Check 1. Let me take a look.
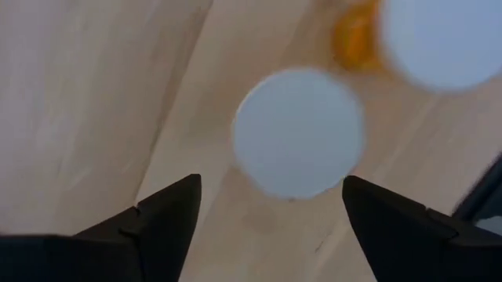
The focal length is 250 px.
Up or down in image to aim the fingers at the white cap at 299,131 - Up.
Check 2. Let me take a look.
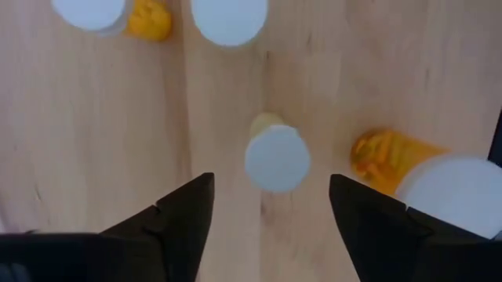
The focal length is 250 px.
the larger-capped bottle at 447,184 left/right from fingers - Right 7cm.
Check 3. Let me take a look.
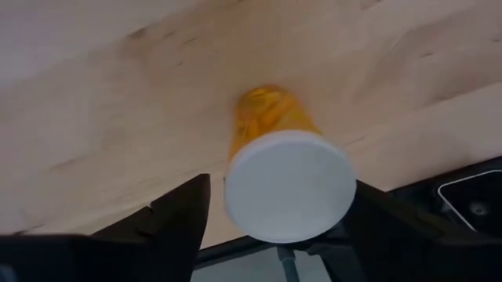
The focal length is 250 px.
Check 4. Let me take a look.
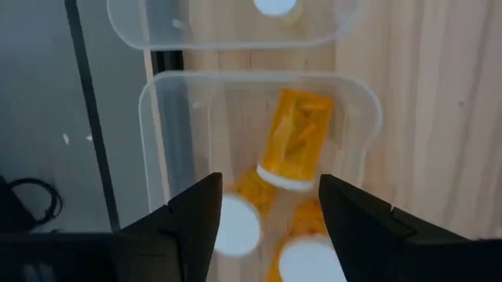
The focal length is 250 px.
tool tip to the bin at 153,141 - 17cm.
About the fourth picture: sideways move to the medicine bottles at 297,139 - Right 2cm.
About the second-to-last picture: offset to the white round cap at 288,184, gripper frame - Right 0cm / up 1cm / back 2cm.
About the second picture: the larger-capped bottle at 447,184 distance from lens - 10cm.
